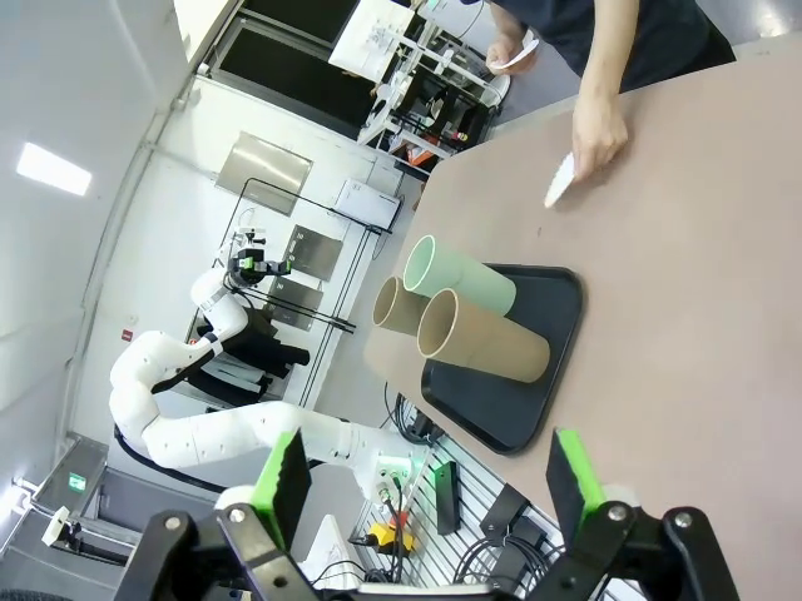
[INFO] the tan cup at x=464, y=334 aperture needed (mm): 72
